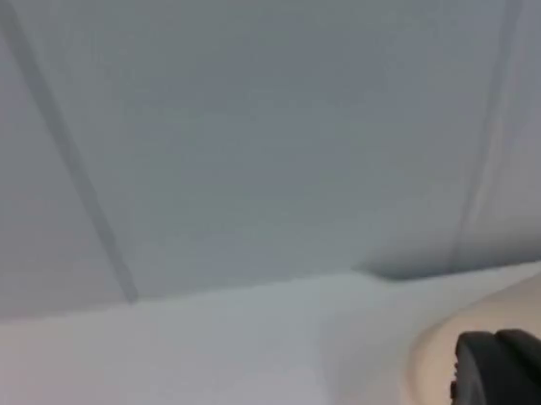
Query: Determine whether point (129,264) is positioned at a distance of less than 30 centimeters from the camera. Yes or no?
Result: no
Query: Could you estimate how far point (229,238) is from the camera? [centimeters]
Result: I'd say 63.6 centimeters.
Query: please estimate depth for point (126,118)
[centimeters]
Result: Looks like 50.0 centimeters.
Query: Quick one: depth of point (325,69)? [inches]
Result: Around 20.0 inches.
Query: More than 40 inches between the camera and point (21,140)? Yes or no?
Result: no
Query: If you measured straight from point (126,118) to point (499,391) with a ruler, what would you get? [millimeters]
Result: It comes to 448 millimeters.
